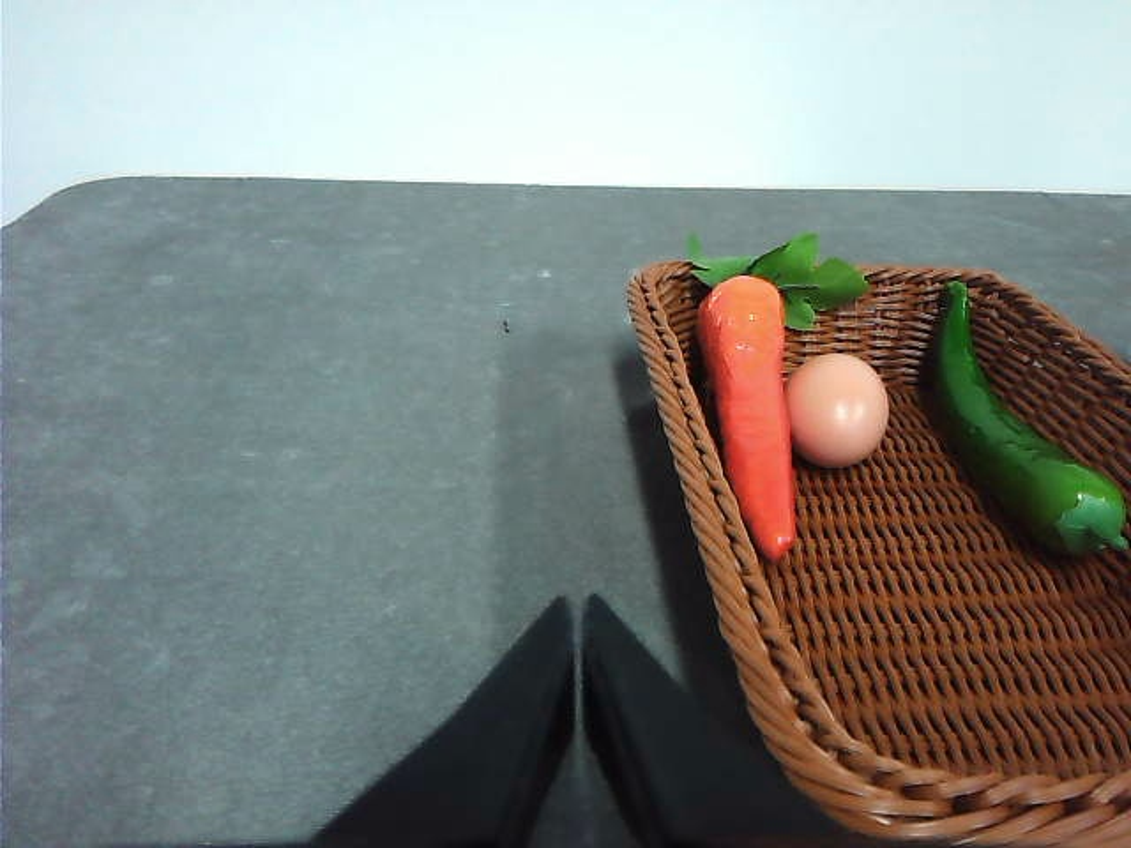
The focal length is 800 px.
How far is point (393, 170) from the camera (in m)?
0.69
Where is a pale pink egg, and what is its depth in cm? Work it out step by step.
Pixel: (834, 396)
Edge pixels: (837, 354), (837, 467)
Size in pixels = 467 - 354 = 113 px
Actual size: about 5.0 cm
Depth = focal length * actual size / size in pixels = 800 * 5.0 / 113 = 35.4 cm
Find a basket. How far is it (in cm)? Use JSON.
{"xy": [932, 666], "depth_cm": 25.8}
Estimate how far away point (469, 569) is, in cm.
30.2
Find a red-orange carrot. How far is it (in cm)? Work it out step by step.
Pixel: (739, 313)
Edge pixels: (718, 420), (786, 416)
Size in pixels = sqrt((786 - 718)^2 + (420 - 416)^2) = 68 px
Actual size: about 2.8 cm
Depth = focal length * actual size / size in pixels = 800 * 2.8 / 68 = 32.9 cm
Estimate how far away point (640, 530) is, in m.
0.33
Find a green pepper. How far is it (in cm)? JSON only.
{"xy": [1054, 495], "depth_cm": 28.7}
